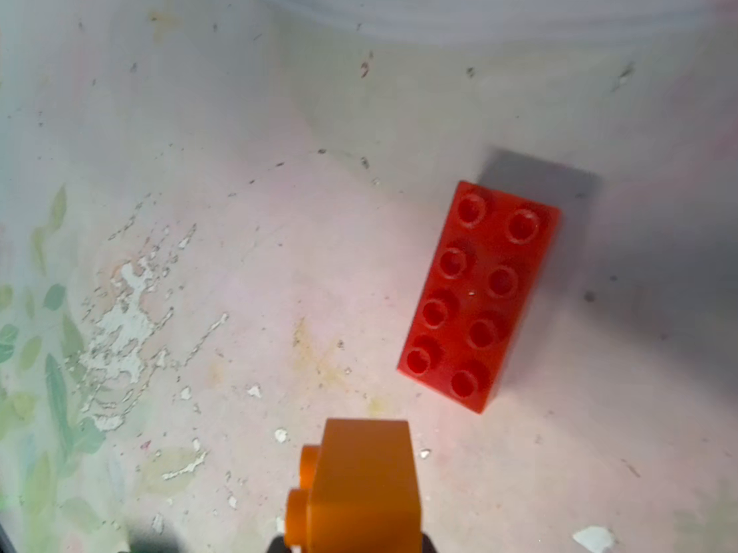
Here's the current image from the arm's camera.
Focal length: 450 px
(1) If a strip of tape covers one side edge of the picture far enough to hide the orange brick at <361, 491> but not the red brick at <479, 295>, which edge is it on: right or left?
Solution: Left.
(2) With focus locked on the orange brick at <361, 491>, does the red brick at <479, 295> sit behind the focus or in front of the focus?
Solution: Behind the focus.
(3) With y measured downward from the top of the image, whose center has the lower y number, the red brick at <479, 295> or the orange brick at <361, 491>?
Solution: The red brick.
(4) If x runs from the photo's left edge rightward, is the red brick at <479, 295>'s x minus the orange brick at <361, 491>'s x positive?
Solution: Yes.
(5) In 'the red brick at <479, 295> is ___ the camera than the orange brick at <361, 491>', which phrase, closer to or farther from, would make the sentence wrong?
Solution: Closer to.
